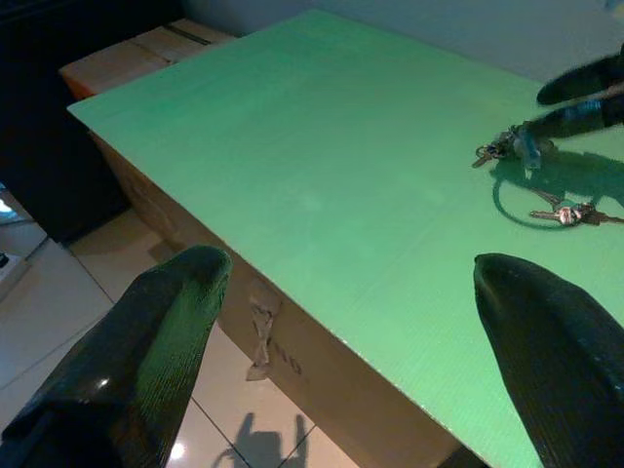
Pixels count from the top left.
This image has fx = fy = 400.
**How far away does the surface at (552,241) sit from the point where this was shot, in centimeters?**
34.6

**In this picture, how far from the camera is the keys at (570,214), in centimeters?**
36.1

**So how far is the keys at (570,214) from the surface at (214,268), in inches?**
14.8

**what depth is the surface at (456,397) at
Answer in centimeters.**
26.1

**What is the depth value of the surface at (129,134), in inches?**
17.3

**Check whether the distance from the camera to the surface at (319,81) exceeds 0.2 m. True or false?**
True

